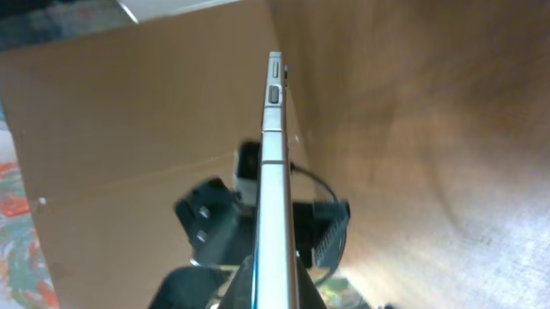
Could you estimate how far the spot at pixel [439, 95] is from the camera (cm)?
About 26.6 cm.
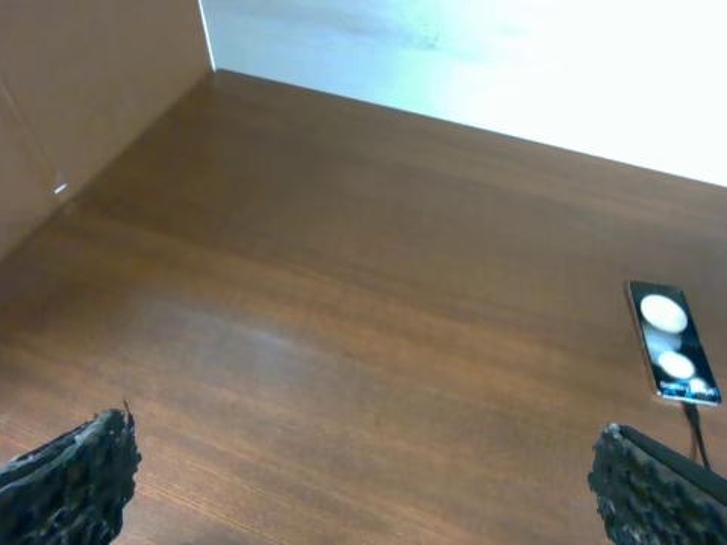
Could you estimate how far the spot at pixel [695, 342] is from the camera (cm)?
About 57.3 cm.
